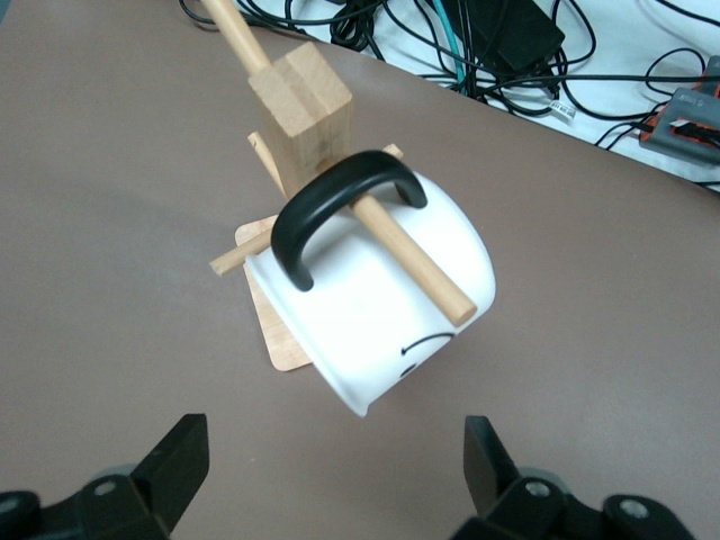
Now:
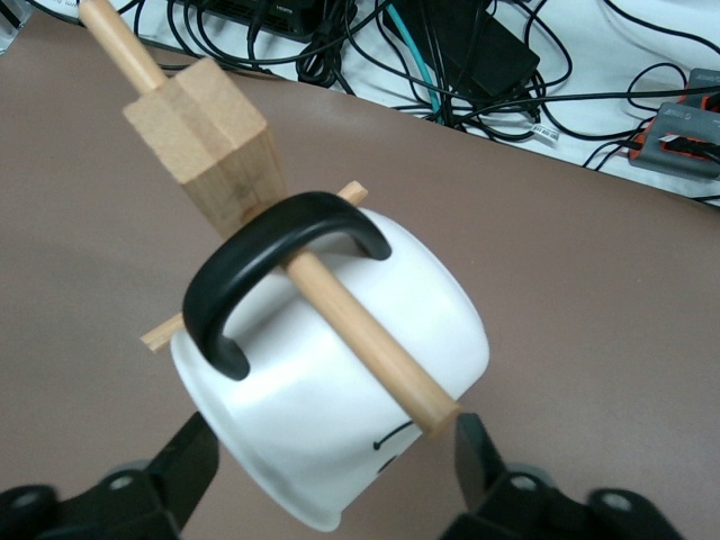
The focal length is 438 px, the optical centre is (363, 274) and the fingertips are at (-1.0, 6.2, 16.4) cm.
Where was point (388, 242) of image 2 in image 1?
[425, 194]
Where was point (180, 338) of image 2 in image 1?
[254, 259]
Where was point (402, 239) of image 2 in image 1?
[435, 192]
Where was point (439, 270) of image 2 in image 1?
[463, 220]
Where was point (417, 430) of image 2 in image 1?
[436, 343]
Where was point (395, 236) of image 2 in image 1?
[430, 190]
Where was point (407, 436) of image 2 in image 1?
[428, 349]
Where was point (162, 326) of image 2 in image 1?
[227, 255]
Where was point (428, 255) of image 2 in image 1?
[454, 208]
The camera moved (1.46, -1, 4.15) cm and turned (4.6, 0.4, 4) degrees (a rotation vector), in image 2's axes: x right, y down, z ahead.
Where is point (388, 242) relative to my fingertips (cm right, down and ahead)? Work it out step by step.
In image 1: (425, 194)
Lens distortion: small
Corrected for the turn = (425, 194) rotated by (-4.6, -0.4, -4) degrees = (417, 226)
Shift in x = 417 − 388 = 29 px
Pixels from centre = 417 − 363 = 54 px
Depth = (focal length × move right − pixels from centre × move ahead) / shift = (438 × 1.46 − 54 × 4.15) / 29 = (639.48 − 224.1) / 29 = 415.38 / 29 = 14.3 cm
Right of the camera = (x − centre x) × depth / focal length = (388 − 363) × 14.3 / 438 = 0.8 cm
Down from the camera = (y − centre y) × depth / focal length = (242 − 274) × 14.3 / 438 = -1.0 cm
Offset = (right, down, depth) − fingertips = (0.8, -1.0, 14.3) − (-1.0, 6.2, 16.4) = (1.8, -7.2, -2.1) cm
Would closing now pinch that exact spot? no
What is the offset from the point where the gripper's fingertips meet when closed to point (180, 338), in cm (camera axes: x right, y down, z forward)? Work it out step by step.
In image 1: (254, 259)
Lens distortion: small
Corrected for the turn = (254, 259) rotated by (-4.6, -0.4, -4) degrees = (251, 302)
Shift in x = 251 − 180 = 71 px
Pixels from centre = 251 − 363 = -112 px
Depth = (focal length × move right − pixels from centre × move ahead) / shift = (438 × 1.46 − (-112) × 4.15) / 71 = (639.48 − (-464.8)) / 71 = 1104.28 / 71 = 15.6 cm
Right of the camera = (x − centre x) × depth / focal length = (180 − 363) × 15.6 / 438 = -6.5 cm
Down from the camera = (y − centre y) × depth / focal length = (338 − 274) × 15.6 / 438 = 2.3 cm
Offset = (right, down, depth) − fingertips = (-6.5, 2.3, 15.6) − (-1.0, 6.2, 16.4) = (-5.5, -3.9, -0.8) cm
Would closing now pinch that exact spot? no
